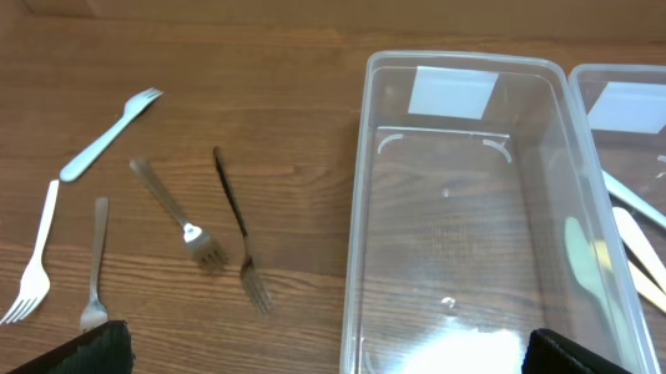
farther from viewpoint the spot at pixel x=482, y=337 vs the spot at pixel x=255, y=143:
spot at pixel x=255, y=143
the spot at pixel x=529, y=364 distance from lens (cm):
9.3
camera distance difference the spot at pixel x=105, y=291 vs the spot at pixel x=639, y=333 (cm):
12.1
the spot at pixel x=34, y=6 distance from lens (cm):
61.5
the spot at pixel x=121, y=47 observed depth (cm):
57.3
